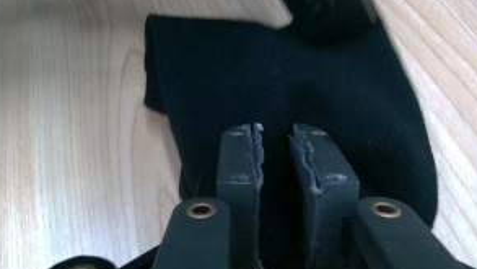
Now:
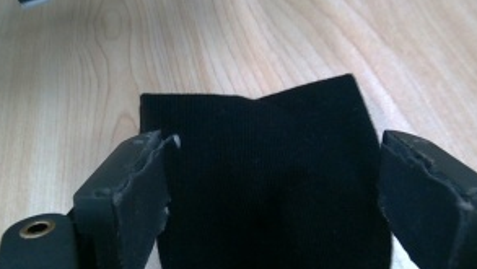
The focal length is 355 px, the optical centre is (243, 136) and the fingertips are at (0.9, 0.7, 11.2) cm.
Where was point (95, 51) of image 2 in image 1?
out of view
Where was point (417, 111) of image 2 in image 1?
[448, 26]
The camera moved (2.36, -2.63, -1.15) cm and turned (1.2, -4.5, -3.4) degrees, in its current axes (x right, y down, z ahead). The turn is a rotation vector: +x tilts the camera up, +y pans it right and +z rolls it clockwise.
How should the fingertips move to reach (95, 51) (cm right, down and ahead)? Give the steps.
Match in image 1: out of view, so can't triangulate
Depth by eye: about 19.5 cm
Right of the camera = (x - centre x) * depth / focal length = (95 - 243) * 19.5 / 355 = -8.1 cm
Down from the camera = (y - centre y) * depth / focal length = (51 - 136) * 19.5 / 355 = -4.7 cm
From the fingertips = (right, down, depth) - fingertips = (-8.1, -4.7, 19.5) - (0.9, 0.7, 11.2) = (-9.0, -5.4, 8.3) cm
Between the fingers? no
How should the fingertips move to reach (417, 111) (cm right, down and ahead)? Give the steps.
Match in image 1: (448, 26)
Lens distortion: small
Corrected for the turn = (448, 26) rotated by (-1.2, 4.5, 3.4) degrees = (492, 42)
Parallax in x = 492 - 417 = 75 px
Pixels from centre = 492 - 243 = 249 px
Depth = (focal length * move right - pixels from centre * move ahead) / parallax = (355 * 2.36 - 249 * (-1.15)) / 75 = (837.8 - (-286.35)) / 75 = 1124.15 / 75 = 15.0 cm
Right of the camera = (x - centre x) * depth / focal length = (417 - 243) * 15.0 / 355 = 7.4 cm
Down from the camera = (y - centre y) * depth / focal length = (111 - 136) * 15.0 / 355 = -1.1 cm
From the fingertips = (right, down, depth) - fingertips = (7.4, -1.1, 15.0) - (0.9, 0.7, 11.2) = (6.5, -1.8, 3.8) cm
Between the fingers? no
